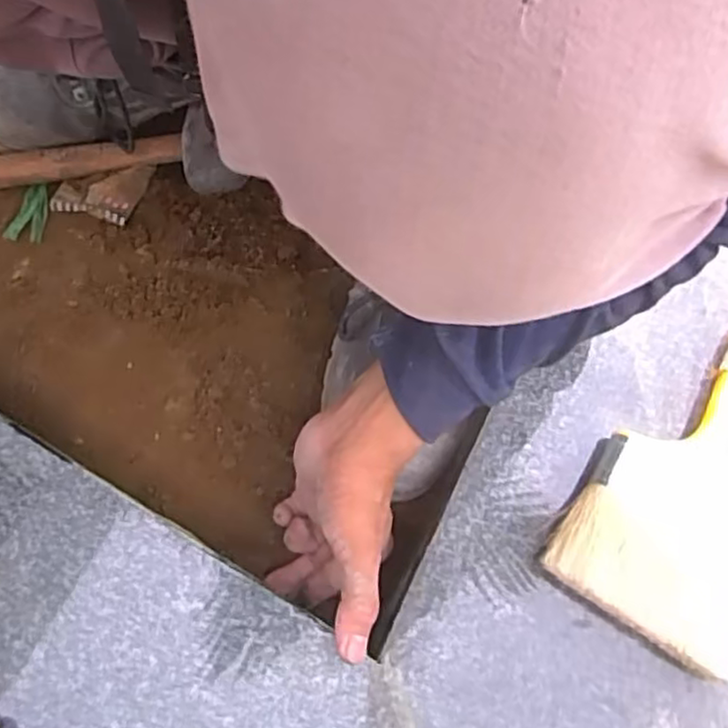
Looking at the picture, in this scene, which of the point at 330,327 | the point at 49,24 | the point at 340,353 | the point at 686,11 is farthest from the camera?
the point at 330,327

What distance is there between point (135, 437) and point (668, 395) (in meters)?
0.376

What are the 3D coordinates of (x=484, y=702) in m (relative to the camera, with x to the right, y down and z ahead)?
(0.062, 0.181, 0.390)

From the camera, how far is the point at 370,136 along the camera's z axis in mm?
112

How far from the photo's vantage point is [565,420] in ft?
1.451

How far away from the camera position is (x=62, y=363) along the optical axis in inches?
20.57

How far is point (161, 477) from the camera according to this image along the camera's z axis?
1.654 feet

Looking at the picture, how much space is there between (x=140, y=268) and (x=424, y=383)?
28.7 cm

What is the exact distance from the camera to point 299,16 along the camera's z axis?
0.330 feet

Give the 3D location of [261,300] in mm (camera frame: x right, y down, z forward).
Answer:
(-85, -53, 531)

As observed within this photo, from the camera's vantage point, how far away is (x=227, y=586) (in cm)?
39.4

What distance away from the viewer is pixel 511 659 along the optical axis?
0.397m

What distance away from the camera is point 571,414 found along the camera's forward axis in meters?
0.443

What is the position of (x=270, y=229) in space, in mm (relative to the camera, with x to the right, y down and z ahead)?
(-82, -118, 561)

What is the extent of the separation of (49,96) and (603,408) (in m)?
0.499

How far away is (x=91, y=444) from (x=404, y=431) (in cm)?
26.1

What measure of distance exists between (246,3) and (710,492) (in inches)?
15.76

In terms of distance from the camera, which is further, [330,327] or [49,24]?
[330,327]

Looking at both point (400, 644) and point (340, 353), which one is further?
point (340, 353)

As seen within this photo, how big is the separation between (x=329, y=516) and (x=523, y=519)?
0.116 meters

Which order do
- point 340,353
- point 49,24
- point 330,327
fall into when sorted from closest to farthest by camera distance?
point 49,24, point 340,353, point 330,327

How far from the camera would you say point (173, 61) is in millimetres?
391

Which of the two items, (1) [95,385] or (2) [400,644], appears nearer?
(2) [400,644]
